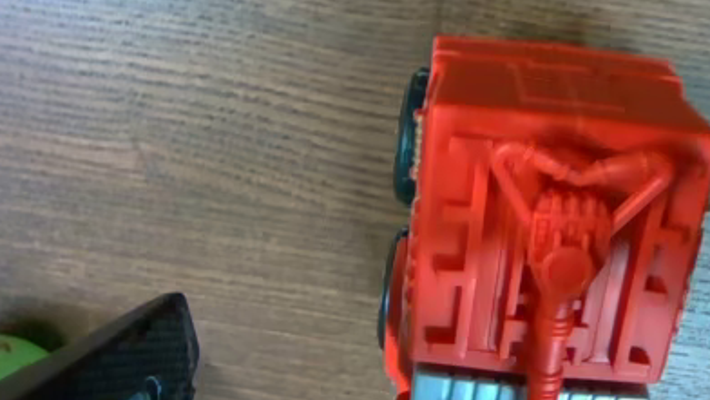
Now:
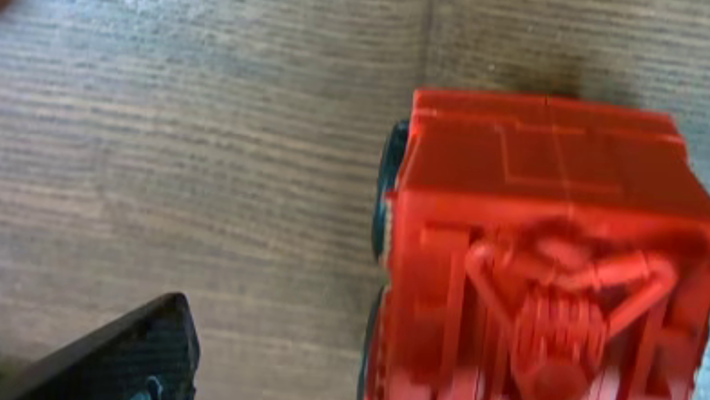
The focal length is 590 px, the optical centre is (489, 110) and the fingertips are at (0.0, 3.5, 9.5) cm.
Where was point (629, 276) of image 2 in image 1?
[632, 172]
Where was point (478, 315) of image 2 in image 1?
[498, 213]
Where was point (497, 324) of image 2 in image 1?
[515, 220]
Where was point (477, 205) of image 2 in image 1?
[498, 118]
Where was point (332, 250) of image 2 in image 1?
[351, 198]
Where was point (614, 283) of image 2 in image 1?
[619, 179]
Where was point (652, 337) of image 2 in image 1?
[652, 237]
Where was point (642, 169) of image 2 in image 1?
[642, 97]
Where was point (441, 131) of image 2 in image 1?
[461, 64]
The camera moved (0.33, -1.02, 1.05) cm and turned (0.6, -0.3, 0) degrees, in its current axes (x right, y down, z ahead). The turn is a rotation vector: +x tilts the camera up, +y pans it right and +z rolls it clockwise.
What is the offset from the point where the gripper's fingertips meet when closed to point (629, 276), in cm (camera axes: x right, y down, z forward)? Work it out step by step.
In image 1: (632, 172)
Lens distortion: small
Without the rotation = (632, 172) rotated by (-0.6, 0.3, 0) degrees = (635, 178)
Shift in y = 178 - 276 = -98 px
Pixels from centre = 178 - 110 = 68 px
Depth = (focal length * move down - pixels from centre * move ahead) / shift = (590 * (-1.02) - 68 * 1.05) / (-98) = (-601.8 - 71.4) / (-98) = -673.2 / (-98) = 6.9 cm
Right of the camera = (x - centre x) * depth / focal length = (629 - 489) * 6.9 / 590 = 1.6 cm
Down from the camera = (y - centre y) * depth / focal length = (276 - 110) * 6.9 / 590 = 1.9 cm
Offset = (right, down, depth) - fingertips = (1.6, 1.9, 6.9) - (0.0, 3.5, 9.5) = (1.6, -1.6, -2.6) cm
Between the fingers? no
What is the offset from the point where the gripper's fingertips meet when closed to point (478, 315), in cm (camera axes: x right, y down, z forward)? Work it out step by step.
In image 1: (498, 213)
Lens distortion: small
Without the rotation = (498, 213) rotated by (-0.6, 0.3, 0) degrees = (501, 219)
Shift in y = 219 - 315 = -96 px
Pixels from centre = 219 - 110 = 109 px
Depth = (focal length * move down - pixels from centre * move ahead) / shift = (590 * (-1.02) - 109 * 1.05) / (-96) = (-601.8 - 114.45) / (-96) = -716.25 / (-96) = 7.5 cm
Right of the camera = (x - centre x) * depth / focal length = (478 - 489) * 7.5 / 590 = -0.1 cm
Down from the camera = (y - centre y) * depth / focal length = (315 - 110) * 7.5 / 590 = 2.6 cm
Offset = (right, down, depth) - fingertips = (-0.1, 2.6, 7.5) - (0.0, 3.5, 9.5) = (-0.1, -0.9, -2.0) cm
Between the fingers? maybe
